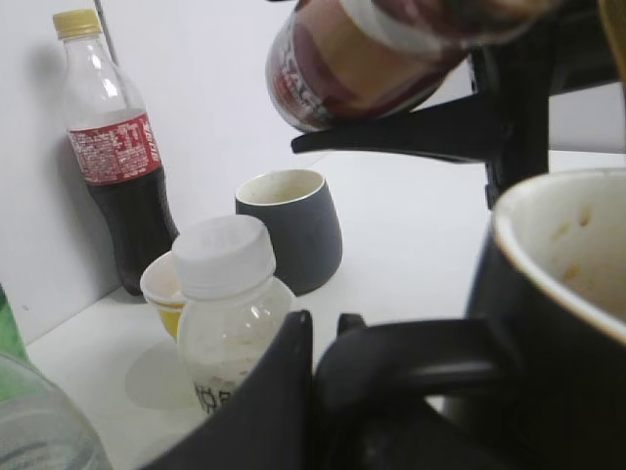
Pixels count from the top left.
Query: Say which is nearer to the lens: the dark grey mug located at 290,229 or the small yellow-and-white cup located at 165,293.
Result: Closer: the small yellow-and-white cup
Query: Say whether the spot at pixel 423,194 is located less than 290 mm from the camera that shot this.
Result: no
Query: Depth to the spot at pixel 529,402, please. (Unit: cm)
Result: 7.2 cm from the camera.
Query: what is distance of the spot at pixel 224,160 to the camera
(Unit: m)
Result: It's roughly 0.565 m from the lens.
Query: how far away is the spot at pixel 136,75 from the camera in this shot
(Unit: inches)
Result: I'd estimate 17.9 in.
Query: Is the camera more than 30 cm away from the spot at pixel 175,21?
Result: yes
